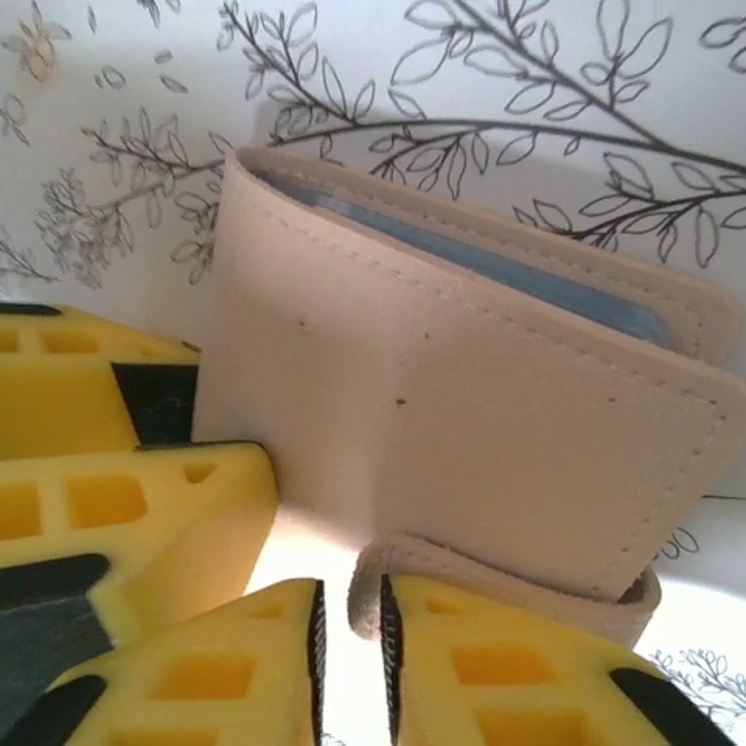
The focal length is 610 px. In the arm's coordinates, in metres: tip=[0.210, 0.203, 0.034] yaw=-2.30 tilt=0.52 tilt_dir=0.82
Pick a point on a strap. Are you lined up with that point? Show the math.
Strap: at (513, 580)
Where the gripper would land: (365, 587)
Offset right in the image ≈ 0.022 m
Offset up in the image ≈ 0.008 m
Image right, in the arm's axes = (cos(yaw), sin(yaw)) = (cos(-2.30), sin(-2.30)) = (-0.666, -0.746)
Image up, in the arm's axes = (-sin(yaw), cos(yaw)) = (0.746, -0.666)
Move = offset right × image right + offset up × image up = 0.022 × (-0.666, -0.746) + 0.008 × (0.746, -0.666) = (-0.009, -0.022) m
Target = tip + move = (0.210, 0.203) + (-0.009, -0.022) = (0.201, 0.181) m
Distance to move = √((-0.009)² + (-0.022)²) = 0.024 m
Lined up (within 0.02 m)? 0.024 ≥ 0.02, so no
